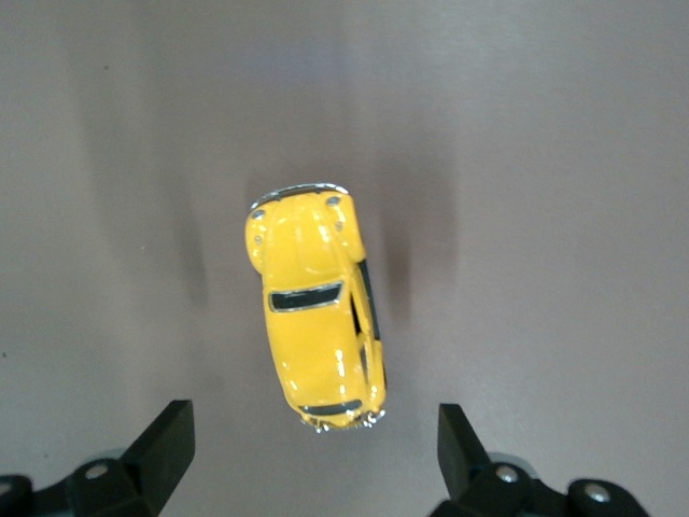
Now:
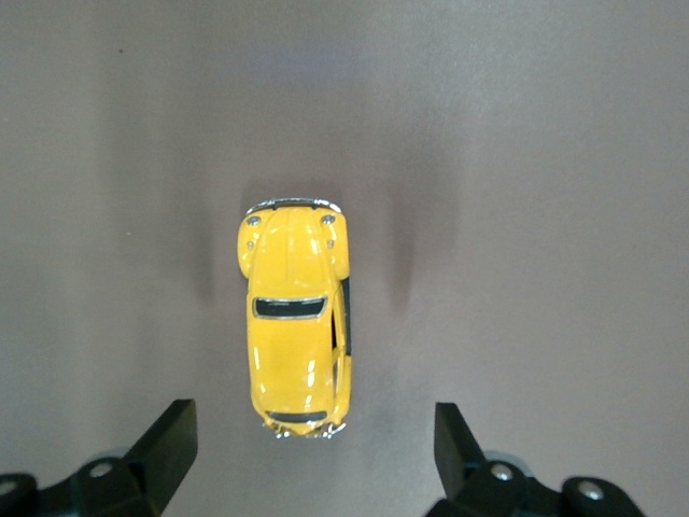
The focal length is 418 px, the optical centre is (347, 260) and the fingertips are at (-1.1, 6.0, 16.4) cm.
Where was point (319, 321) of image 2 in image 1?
[338, 307]
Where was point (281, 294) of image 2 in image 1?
[296, 285]
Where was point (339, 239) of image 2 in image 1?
[348, 221]
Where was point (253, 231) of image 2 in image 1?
[259, 224]
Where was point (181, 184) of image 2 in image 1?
[181, 190]
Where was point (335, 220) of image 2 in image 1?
[341, 201]
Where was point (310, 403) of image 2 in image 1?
[344, 393]
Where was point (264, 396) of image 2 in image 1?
[296, 393]
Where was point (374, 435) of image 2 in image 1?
[415, 421]
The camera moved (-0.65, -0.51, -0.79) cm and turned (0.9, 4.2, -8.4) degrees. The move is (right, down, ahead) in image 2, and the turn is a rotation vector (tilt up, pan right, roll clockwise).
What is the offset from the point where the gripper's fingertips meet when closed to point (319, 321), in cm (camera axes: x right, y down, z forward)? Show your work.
Match in image 1: (338, 307)
Lens distortion: small
With the camera's turn undone = (338, 307) rotated by (-0.9, -4.2, 8.4) degrees = (300, 310)
Disparity in x = 300 - 319 = -19 px
Pixels from centre = 300 - 347 = -47 px
Depth = (focal length * move right - pixels from centre * move ahead) / disparity = (418 * (-0.65) - (-47) * (-0.79)) / (-19) = (-271.7 - 37.13) / (-19) = -308.83 / (-19) = 16.3 cm
Right of the camera = (x - centre x) * depth / focal length = (319 - 347) * 16.3 / 418 = -1.1 cm
Down from the camera = (y - centre y) * depth / focal length = (321 - 260) * 16.3 / 418 = 2.4 cm
Offset = (right, down, depth) - fingertips = (-1.1, 2.4, 16.3) - (-1.1, 6.0, 16.4) = (0.0, -3.6, -0.1) cm
If I closed now, would that point be between the fingertips? no
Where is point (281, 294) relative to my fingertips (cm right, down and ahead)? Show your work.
Match in image 1: (296, 285)
Lens distortion: small
With the camera's turn undone = (296, 285) rotated by (-0.9, -4.2, 8.4) degrees = (261, 282)
Disparity in x = 261 - 281 = -20 px
Pixels from centre = 261 - 347 = -86 px
Depth = (focal length * move right - pixels from centre * move ahead) / disparity = (418 * (-0.65) - (-86) * (-0.79)) / (-20) = (-271.7 - 67.94) / (-20) = -339.64 / (-20) = 17.0 cm
Right of the camera = (x - centre x) * depth / focal length = (281 - 347) * 17.0 / 418 = -2.7 cm
Down from the camera = (y - centre y) * depth / focal length = (294 - 260) * 17.0 / 418 = 1.4 cm
Offset = (right, down, depth) - fingertips = (-2.7, 1.4, 17.0) - (-1.1, 6.0, 16.4) = (-1.6, -4.6, 0.6) cm
If I closed now, would that point be between the fingertips? no
